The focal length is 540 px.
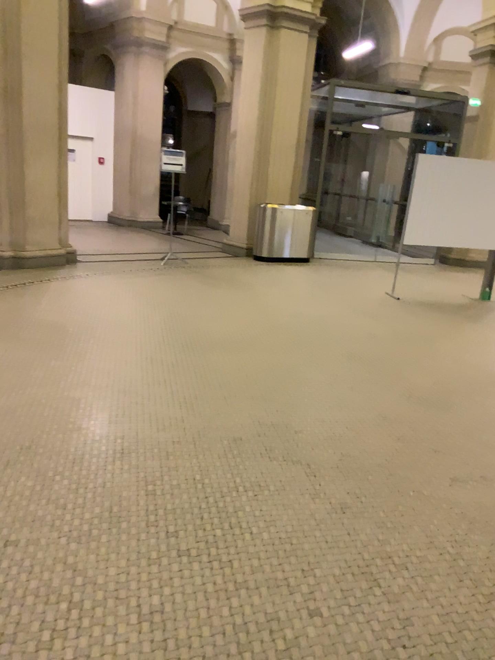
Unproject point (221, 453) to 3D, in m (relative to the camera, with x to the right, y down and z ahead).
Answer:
(-0.13, 0.71, 2.96)

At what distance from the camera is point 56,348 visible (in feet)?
14.2

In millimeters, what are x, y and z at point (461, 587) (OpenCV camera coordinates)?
(833, 1028, 2111)

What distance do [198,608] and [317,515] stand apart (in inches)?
30.5

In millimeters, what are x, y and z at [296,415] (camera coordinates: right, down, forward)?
(323, 597, 3520)

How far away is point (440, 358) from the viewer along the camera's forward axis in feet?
16.3

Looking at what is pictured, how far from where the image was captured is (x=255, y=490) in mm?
2654

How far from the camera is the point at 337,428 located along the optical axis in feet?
11.2

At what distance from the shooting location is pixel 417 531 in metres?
2.44

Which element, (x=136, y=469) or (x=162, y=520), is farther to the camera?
(x=136, y=469)

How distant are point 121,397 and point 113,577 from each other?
1.63 m

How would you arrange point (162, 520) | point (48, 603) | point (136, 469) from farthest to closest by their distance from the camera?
point (136, 469) > point (162, 520) > point (48, 603)

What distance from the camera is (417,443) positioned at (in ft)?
10.8

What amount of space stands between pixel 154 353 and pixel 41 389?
1.05 metres

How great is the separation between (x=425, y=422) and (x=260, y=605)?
2048 millimetres

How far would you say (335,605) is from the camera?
196cm

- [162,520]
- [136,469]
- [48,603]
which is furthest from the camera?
[136,469]

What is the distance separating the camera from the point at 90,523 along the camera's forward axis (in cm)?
229

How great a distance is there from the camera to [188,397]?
3.62 m

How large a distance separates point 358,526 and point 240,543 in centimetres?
56

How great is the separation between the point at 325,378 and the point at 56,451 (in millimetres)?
2111
